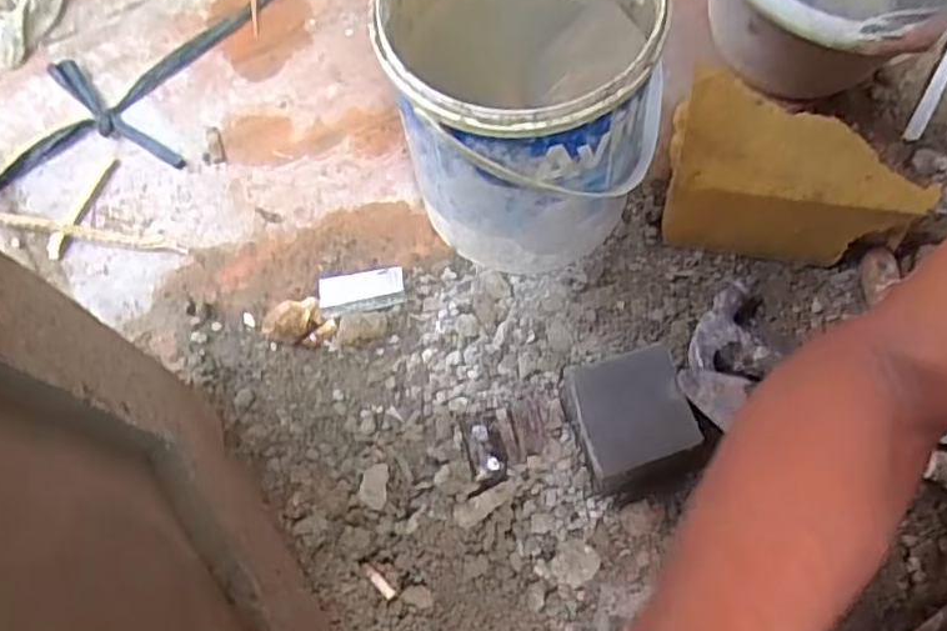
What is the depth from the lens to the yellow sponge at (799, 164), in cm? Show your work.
Opposite edges: (676, 108), (920, 220)
True span parallel to the image plane ≈ 21.6 cm
Span in the image = √((920 − 676)² + (220 − 108)²) = 268 px
Focal length ≈ 730 px
Depth = focal length × true span ÷ span in the image = 730 × 21.6 ÷ 268 = 58.8 cm
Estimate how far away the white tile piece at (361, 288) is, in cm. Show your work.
Opposite edges: (318, 298), (405, 285)
True span parallel to the image plane ≈ 7.3 cm
Span in the image = √((405 − 318)² + (298 − 285)²) = 88 px
Depth = focal length × true span ÷ span in the image = 730 × 7.3 ÷ 88 = 60.6 cm
